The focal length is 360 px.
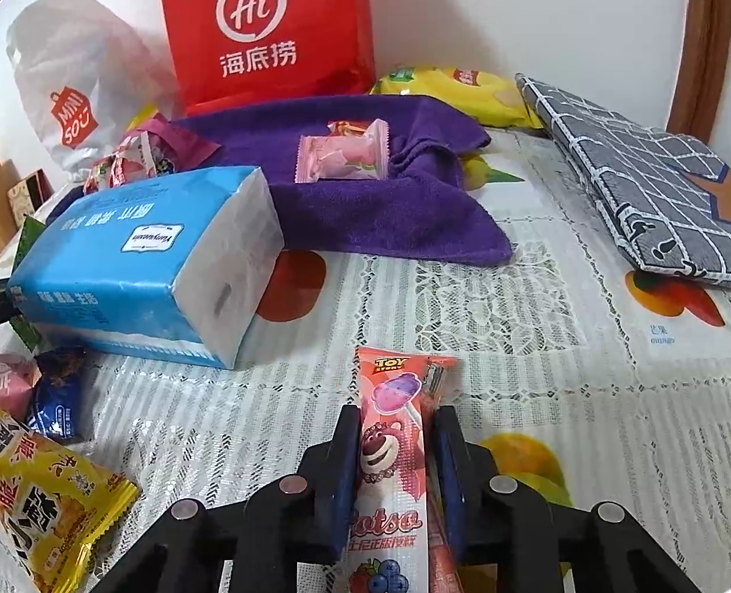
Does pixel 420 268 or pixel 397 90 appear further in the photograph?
pixel 397 90

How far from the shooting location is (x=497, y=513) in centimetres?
6.5

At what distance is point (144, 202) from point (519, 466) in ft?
0.625

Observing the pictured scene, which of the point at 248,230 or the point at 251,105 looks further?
the point at 251,105

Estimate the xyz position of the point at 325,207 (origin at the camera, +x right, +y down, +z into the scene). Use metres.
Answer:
(-0.021, -0.046, 0.179)

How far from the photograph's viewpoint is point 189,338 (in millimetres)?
126

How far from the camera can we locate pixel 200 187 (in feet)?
0.470

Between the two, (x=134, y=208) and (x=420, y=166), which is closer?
(x=134, y=208)

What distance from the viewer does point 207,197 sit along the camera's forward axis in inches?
5.41

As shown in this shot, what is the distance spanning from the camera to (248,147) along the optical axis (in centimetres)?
32.1

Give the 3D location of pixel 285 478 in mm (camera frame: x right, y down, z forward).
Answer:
(-20, 44, 78)

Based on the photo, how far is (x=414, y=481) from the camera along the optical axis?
0.284 feet

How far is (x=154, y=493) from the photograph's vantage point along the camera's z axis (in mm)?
105

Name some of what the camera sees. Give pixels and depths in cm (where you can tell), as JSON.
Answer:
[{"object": "long pink snack stick", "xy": [392, 488], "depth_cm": 8.7}, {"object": "yellow snack packet", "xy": [49, 500]}]

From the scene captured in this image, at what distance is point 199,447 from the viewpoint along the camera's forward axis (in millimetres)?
121

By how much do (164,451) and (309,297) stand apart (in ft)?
0.322

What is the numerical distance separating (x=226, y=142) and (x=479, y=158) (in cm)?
26.0

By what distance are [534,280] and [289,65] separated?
0.324m
